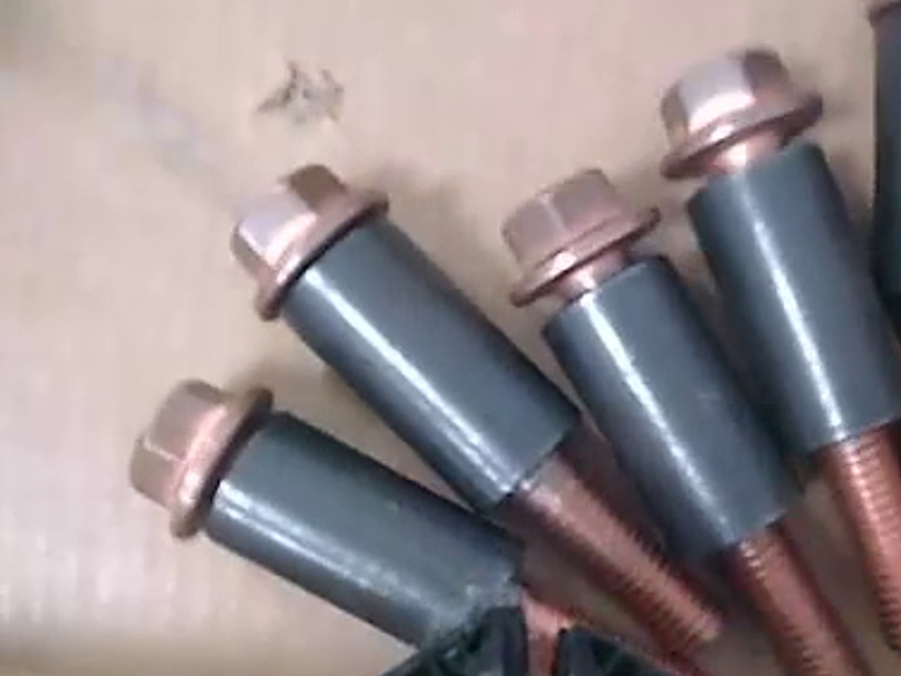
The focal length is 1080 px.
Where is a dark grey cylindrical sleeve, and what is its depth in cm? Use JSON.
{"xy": [319, 514], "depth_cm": 13.4}
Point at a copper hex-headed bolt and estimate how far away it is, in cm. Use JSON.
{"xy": [574, 230], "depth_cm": 13.5}
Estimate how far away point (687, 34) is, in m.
0.15
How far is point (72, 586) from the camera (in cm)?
15.3
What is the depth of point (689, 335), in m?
0.14
